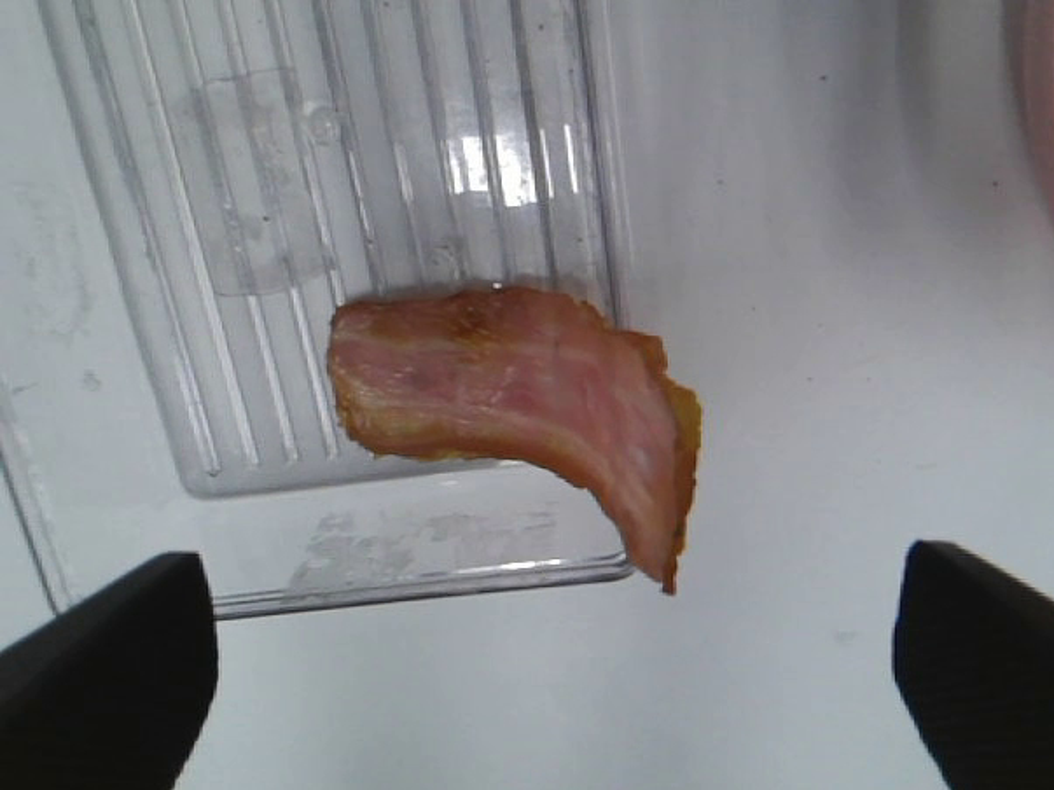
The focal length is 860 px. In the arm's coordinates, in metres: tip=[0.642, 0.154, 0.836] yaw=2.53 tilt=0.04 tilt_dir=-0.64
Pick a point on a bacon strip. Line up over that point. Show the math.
Bacon strip: at (525, 411)
Spot straight below the gripper: (564, 378)
Gap right in the image: about -0.009 m
Gap up in the image: about -0.013 m
Image right, in the arm's axes = (cos(yaw), sin(yaw)) = (cos(2.53), sin(2.53)) = (-0.819, 0.574)
Image up, in the arm's axes = (-sin(yaw), cos(yaw)) = (-0.574, -0.819)
Move = gap right * image right + gap up * image up = -0.009 * (-0.819, 0.574) + (-0.013) * (-0.574, -0.819) = (0.015, 0.005) m
Target = tip + move = (0.642, 0.154) + (0.015, 0.005) = (0.657, 0.159) m
Length of the move = sqrt(0.015^2 + 0.005^2) = 0.016 m
Lined up to begin with (within 0.02 m)? 0.016 < 0.02, so yes
